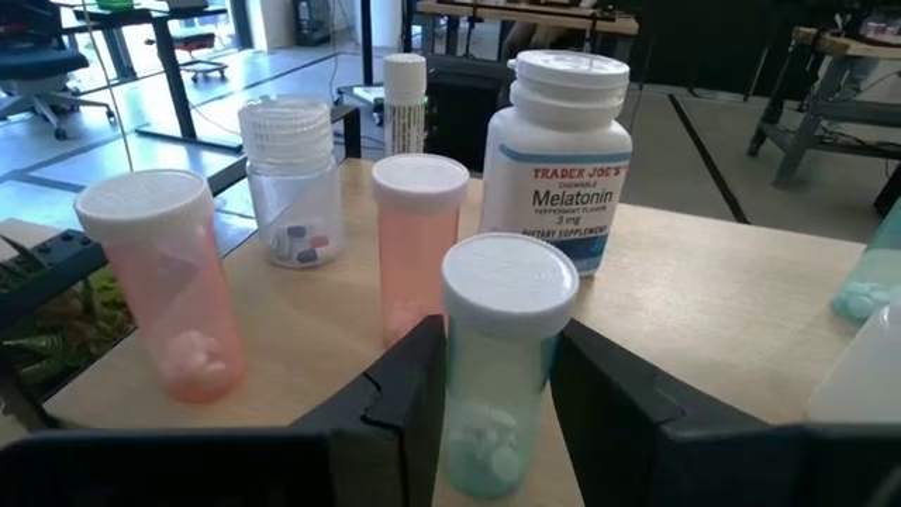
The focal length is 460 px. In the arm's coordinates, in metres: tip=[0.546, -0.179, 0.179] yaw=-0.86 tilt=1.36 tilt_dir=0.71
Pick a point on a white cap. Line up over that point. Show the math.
White cap: pixel (510, 273)
Spot straight below the gripper: (505, 333)
Error right in the image: about -0.001 m
Error up in the image: about -0.010 m (measured parallel to the ground, though from here the point appears above the landing spot)
Image right, in the arm's axes = (cos(yaw), sin(yaw)) = (cos(-0.86), sin(-0.86)) = (0.652, -0.758)
Image up, in the arm's axes = (-sin(yaw), cos(yaw)) = (0.758, 0.652)
Move = error right * image right + error up * image up = -0.001 * (0.652, -0.758) + (-0.010) * (0.758, 0.652) = (-0.008, -0.006) m
Goal = tip + move = (0.546, -0.179) + (-0.008, -0.006) = (0.538, -0.185) m
Distance to move = sqrt((-0.008)^2 + (-0.006)^2) = 0.010 m
Lined up already (within 0.02 m)? 0.010 < 0.02, so yes
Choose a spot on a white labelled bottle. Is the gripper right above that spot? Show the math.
White labelled bottle: pixel (562, 147)
Spot straight below the gripper: (505, 333)
Error right in the image: about 0.023 m
Error up in the image: about 0.067 m
Image right, in the arm's axes = (cos(yaw), sin(yaw)) = (cos(-0.86), sin(-0.86)) = (0.652, -0.758)
Image up, in the arm's axes = (-sin(yaw), cos(yaw)) = (0.758, 0.652)
Move = error right * image right + error up * image up = 0.023 * (0.652, -0.758) + 0.067 * (0.758, 0.652) = (0.066, 0.026) m
Goal = tip + move = (0.546, -0.179) + (0.066, 0.026) = (0.612, -0.153) m
Distance to move = sqrt(0.066^2 + 0.026^2) = 0.071 m
Lined up (within 0.02 m)? 0.071 >= 0.02, so no
